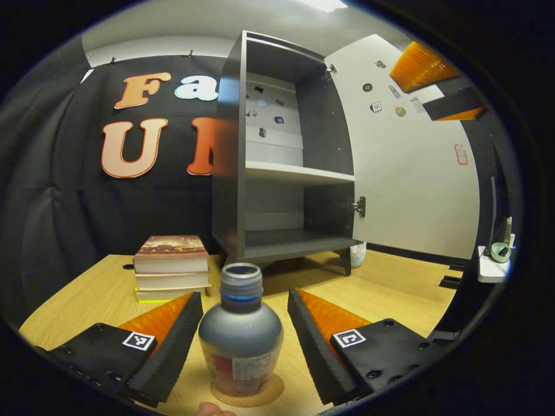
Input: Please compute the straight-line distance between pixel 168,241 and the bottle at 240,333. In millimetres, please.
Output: Roughly 467 mm
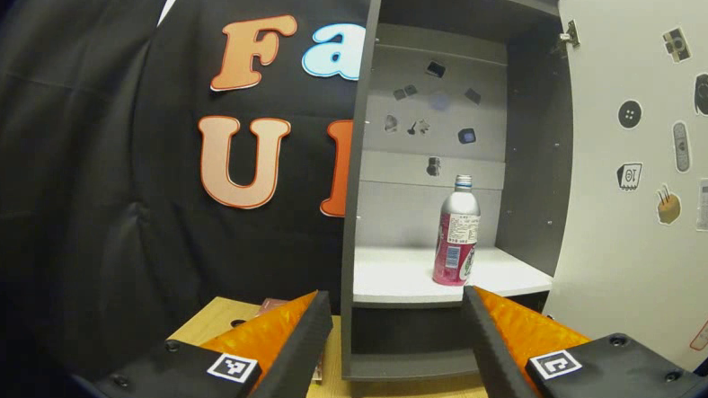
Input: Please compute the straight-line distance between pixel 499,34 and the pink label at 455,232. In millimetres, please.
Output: Roughly 554 mm
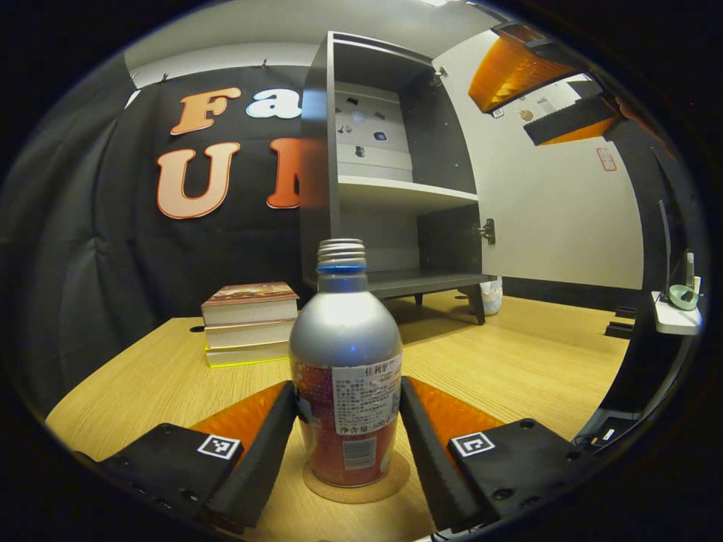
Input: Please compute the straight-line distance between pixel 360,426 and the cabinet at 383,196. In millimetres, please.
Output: Roughly 443 mm
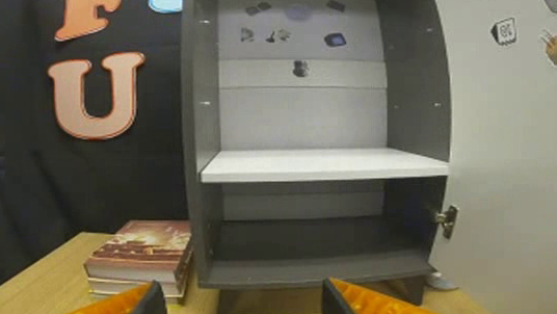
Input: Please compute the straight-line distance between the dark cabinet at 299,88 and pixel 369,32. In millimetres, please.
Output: Roughly 247 mm
